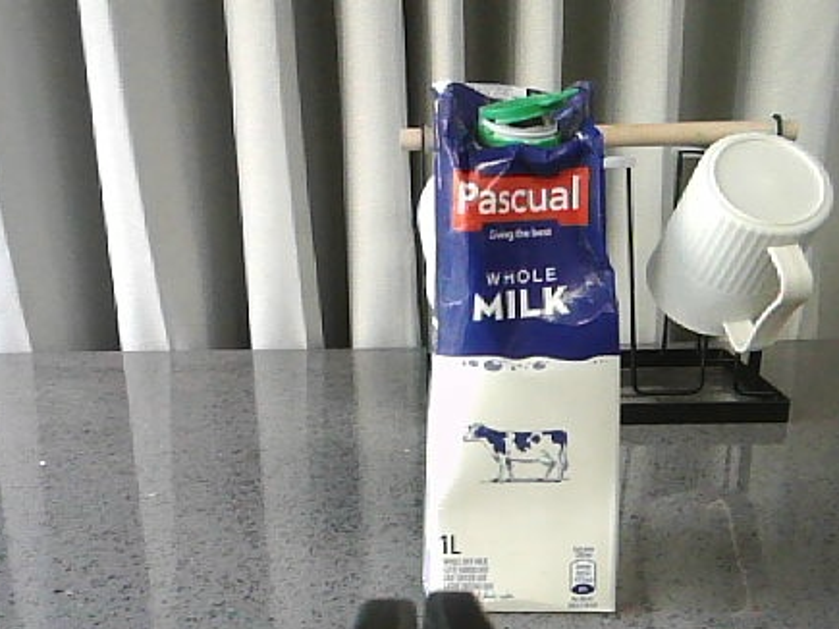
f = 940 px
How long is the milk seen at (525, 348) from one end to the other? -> 7.6 inches
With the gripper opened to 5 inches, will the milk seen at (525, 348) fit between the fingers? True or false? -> true
